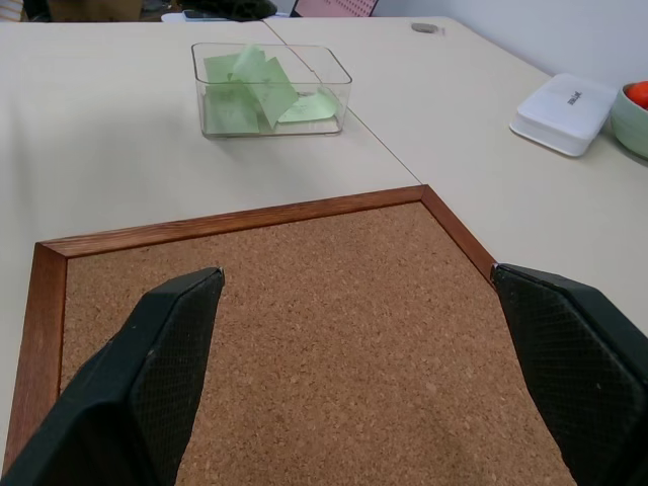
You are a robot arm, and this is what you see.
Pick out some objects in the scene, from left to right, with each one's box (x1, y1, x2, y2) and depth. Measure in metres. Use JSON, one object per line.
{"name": "framed cork board", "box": [5, 186, 573, 485], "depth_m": 0.225}
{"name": "clear plastic container", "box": [191, 44, 352, 138], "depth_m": 0.405}
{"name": "green sticky note", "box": [204, 55, 239, 83], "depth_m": 0.402}
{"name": "green sticky note", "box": [205, 83, 259, 135], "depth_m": 0.398}
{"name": "green sticky note", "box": [232, 46, 265, 83], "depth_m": 0.392}
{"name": "green sticky note", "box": [248, 58, 299, 128], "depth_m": 0.395}
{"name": "green sticky note", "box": [278, 90, 337, 123], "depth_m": 0.419}
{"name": "light green bowl", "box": [612, 84, 648, 159], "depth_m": 0.435}
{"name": "red tomato", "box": [626, 81, 648, 109], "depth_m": 0.452}

